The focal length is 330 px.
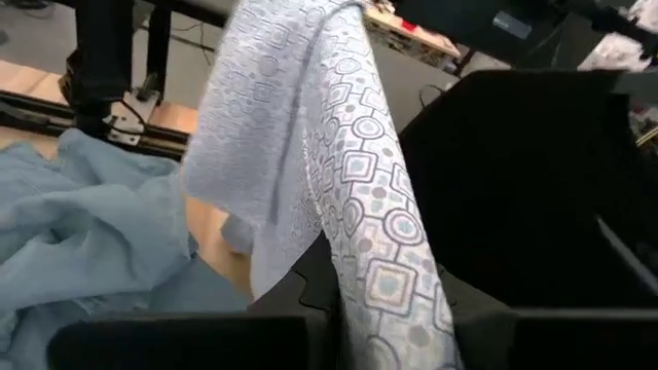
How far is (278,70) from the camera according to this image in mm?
153

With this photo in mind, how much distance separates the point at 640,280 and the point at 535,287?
71mm

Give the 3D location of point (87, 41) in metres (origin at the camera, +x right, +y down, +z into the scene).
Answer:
(-0.369, -0.222, 0.510)

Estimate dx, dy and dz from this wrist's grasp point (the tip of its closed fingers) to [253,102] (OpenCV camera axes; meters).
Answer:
(-0.046, -0.060, 0.056)

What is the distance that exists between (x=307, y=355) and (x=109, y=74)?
667 millimetres

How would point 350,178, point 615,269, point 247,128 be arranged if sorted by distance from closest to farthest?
point 350,178 → point 247,128 → point 615,269

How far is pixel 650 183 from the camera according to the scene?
9.39 inches

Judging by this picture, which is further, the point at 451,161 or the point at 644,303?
the point at 451,161

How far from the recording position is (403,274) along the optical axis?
0.217 feet

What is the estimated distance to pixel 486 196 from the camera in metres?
0.332

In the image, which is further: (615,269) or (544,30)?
(544,30)

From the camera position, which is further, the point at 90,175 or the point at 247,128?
the point at 90,175

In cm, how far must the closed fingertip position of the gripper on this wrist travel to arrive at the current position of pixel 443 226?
29.4

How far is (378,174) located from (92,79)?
63.2cm

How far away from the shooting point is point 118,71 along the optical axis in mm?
564

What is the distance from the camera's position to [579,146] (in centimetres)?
27.1

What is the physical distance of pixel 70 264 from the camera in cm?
38.3

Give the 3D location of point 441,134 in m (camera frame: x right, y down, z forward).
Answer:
(0.137, -0.060, 0.390)

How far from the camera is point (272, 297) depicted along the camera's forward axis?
0.201 ft

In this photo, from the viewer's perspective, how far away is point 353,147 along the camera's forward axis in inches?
3.59

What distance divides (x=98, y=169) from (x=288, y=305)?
621mm

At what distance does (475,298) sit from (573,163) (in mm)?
278

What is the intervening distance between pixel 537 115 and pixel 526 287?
0.155 m

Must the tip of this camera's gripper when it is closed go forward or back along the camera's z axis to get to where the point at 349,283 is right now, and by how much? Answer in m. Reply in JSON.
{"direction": "back", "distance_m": 0.037}

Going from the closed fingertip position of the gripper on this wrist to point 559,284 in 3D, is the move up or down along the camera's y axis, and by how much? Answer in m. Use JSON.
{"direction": "down", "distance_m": 0.063}

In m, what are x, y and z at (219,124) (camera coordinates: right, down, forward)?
(-0.057, -0.032, 0.177)

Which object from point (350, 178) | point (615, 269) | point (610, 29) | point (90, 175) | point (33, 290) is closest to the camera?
point (350, 178)
